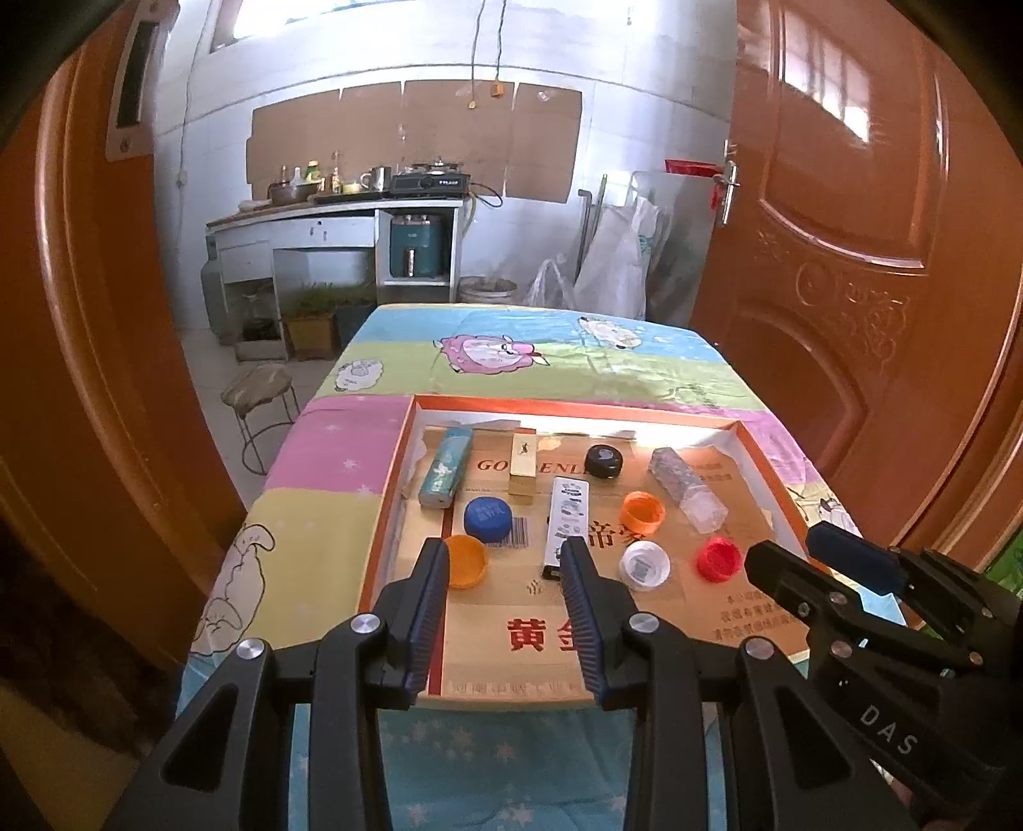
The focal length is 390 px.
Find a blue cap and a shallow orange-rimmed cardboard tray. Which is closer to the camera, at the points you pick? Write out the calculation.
Blue cap: pixel (488, 514), depth ≈ 23.6 cm
Shallow orange-rimmed cardboard tray: pixel (506, 650), depth ≈ 18.9 cm
Depths: 18.9 < 23.6
Answer: shallow orange-rimmed cardboard tray
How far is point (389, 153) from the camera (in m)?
1.504
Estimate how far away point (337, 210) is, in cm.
124.4
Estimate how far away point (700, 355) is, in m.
0.535
